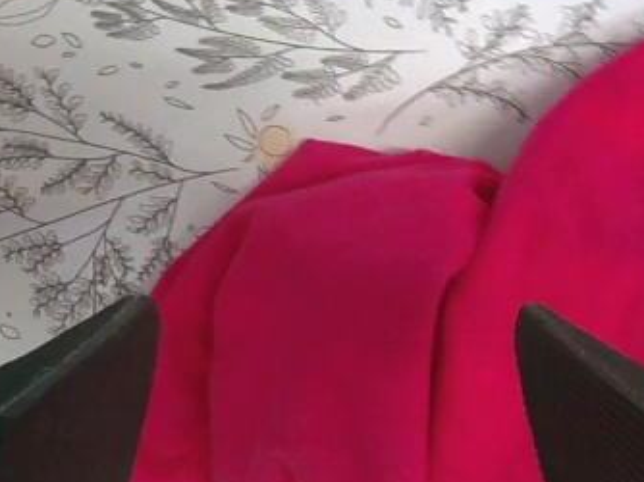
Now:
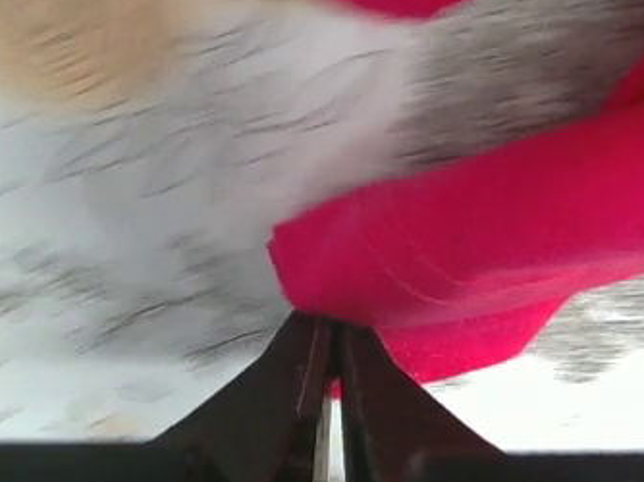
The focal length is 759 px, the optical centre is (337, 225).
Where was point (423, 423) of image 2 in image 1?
on the gripper
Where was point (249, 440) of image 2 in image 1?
on the gripper
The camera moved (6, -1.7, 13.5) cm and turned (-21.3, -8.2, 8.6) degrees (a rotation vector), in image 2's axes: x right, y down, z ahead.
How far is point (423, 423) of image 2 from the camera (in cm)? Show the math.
Same point in image 1: it moves with the camera, so can't triangulate
Depth ≈ 8.6 cm
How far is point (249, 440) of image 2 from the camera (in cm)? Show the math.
Same point in image 1: it moves with the camera, so can't triangulate
Depth ≈ 8.0 cm
